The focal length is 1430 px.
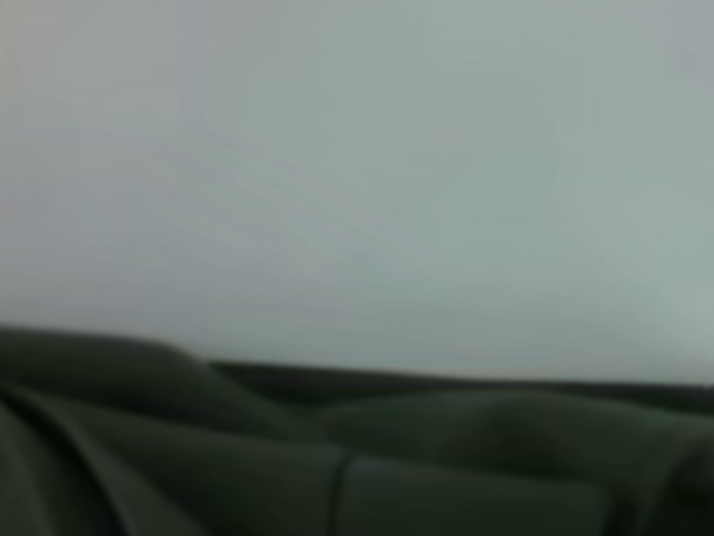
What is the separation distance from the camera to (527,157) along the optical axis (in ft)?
1.02

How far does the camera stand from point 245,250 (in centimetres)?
31.0

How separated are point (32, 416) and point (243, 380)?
1.67 inches

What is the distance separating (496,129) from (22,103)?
4.13 inches

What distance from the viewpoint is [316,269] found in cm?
30.8

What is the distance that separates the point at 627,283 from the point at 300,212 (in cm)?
7.2

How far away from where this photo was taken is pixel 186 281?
0.31m

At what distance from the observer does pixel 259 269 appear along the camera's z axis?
30.9 cm

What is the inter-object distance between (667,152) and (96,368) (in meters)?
0.13

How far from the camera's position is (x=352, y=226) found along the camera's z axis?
1.017ft

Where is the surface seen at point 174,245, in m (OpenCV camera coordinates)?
(-0.039, -0.005, 0.312)

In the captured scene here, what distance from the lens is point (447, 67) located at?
1.045 feet

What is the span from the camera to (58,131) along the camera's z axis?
32.1cm

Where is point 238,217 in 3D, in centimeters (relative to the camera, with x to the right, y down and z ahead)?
(-2.6, -1.1, 31.3)

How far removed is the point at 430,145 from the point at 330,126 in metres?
0.02

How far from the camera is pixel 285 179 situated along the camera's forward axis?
314mm

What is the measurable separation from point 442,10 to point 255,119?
49 mm

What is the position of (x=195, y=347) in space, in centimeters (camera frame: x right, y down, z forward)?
(-3.4, 1.7, 30.5)
